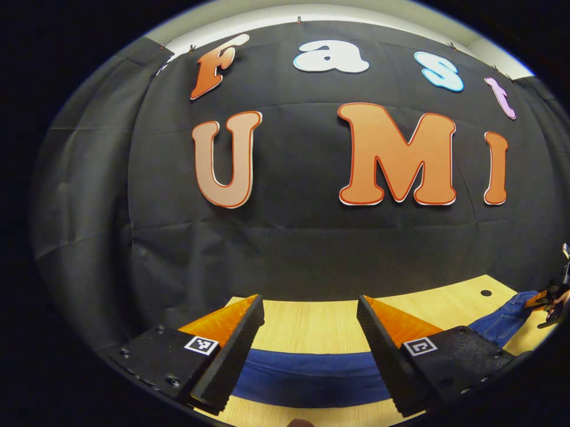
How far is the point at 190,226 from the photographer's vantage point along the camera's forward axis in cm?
70.7

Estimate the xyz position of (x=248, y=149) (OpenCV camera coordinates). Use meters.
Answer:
(-0.111, -0.208, 0.526)

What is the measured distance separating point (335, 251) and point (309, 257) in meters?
0.090

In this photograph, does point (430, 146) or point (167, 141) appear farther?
point (167, 141)

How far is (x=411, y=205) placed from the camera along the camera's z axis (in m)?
0.483

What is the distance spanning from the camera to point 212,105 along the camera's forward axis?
22.18 inches

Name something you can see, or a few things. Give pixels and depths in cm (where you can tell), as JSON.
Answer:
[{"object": "black cloth wall", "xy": [312, 236], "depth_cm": 58.2}, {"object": "jeans", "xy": [504, 319]}, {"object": "wooden table", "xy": [312, 330], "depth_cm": 52.2}]

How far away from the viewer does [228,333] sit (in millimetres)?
88

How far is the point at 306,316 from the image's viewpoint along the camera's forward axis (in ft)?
2.000

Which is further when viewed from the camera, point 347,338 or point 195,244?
point 195,244

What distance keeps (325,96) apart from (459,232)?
27.45 inches

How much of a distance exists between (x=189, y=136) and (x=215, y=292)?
0.745 meters

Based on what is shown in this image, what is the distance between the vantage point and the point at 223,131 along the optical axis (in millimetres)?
574

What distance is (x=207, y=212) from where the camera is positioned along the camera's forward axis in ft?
2.230

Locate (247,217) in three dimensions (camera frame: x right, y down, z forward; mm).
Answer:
(-121, 14, 618)

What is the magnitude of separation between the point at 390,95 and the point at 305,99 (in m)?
0.260

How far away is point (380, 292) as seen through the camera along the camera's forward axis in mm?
616

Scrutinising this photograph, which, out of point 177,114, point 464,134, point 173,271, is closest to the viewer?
point 464,134
